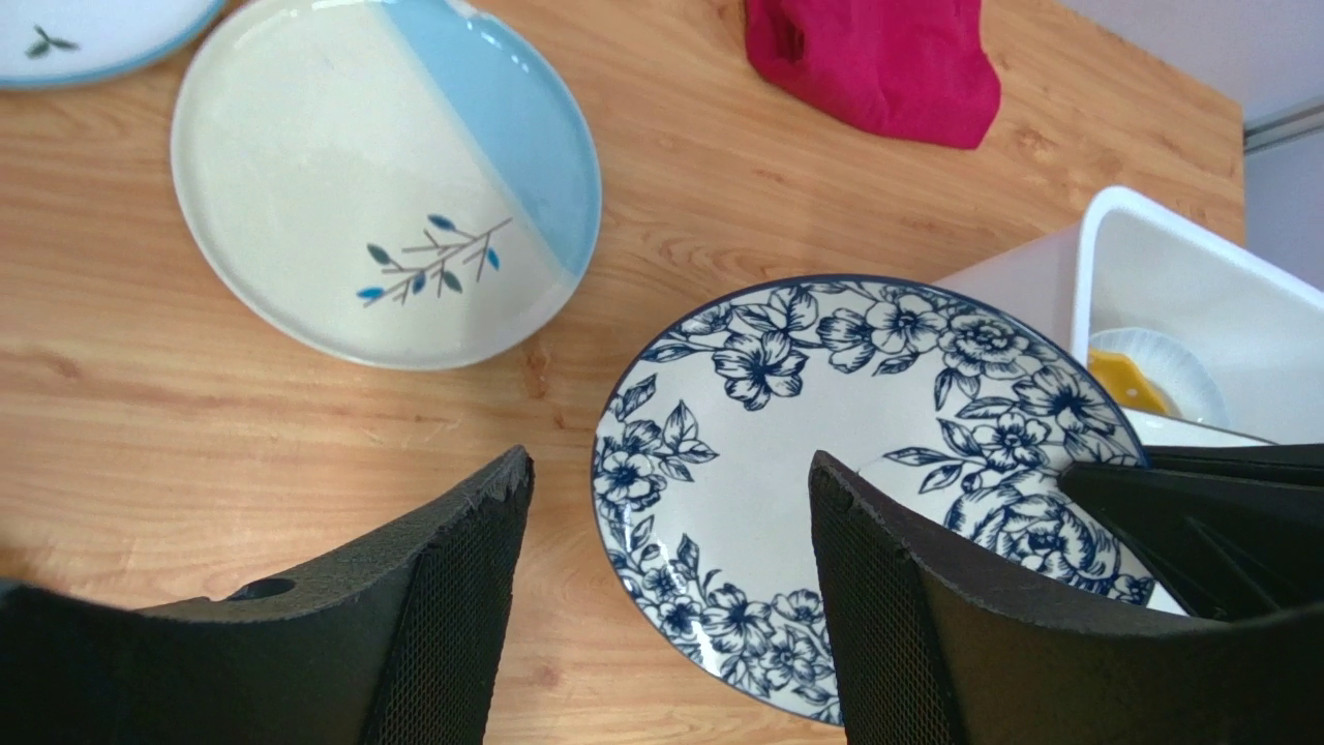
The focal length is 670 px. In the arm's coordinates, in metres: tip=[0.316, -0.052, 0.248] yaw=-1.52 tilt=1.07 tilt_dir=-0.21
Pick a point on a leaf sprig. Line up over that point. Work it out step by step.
Leaf sprig: at (450, 280)
Spot straight below the gripper: (480, 466)
Offset right in the image ~ -0.023 m
Offset up in the image ~ 0.098 m
Image right, in the arm's axes = (cos(yaw), sin(yaw)) = (cos(-1.52), sin(-1.52)) = (0.051, -0.999)
Image up, in the arm's axes = (-sin(yaw), cos(yaw)) = (0.999, 0.051)
Move = offset right * image right + offset up * image up = -0.023 * (0.051, -0.999) + 0.098 * (0.999, 0.051) = (0.097, 0.028) m
Target = tip + move = (0.316, -0.052) + (0.097, 0.028) = (0.413, -0.024) m
Length of the move = sqrt(0.097**2 + 0.028**2) = 0.101 m
Already lined up (within 0.02 m)? 0.101 >= 0.02, so no
